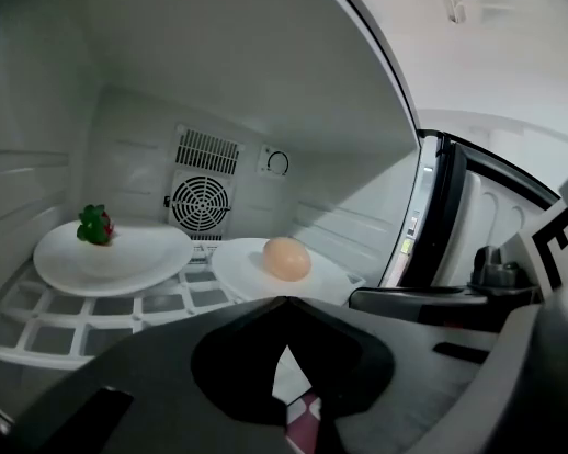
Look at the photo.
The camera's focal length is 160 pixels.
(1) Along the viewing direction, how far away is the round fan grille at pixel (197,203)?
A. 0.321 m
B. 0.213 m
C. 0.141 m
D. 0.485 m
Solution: B
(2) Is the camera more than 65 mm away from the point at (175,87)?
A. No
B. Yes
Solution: B
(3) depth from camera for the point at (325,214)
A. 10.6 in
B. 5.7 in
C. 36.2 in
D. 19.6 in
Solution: A
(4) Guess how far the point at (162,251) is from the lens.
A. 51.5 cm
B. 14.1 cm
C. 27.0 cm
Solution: B
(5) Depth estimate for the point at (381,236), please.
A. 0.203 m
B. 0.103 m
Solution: A
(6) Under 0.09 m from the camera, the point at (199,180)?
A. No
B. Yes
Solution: A
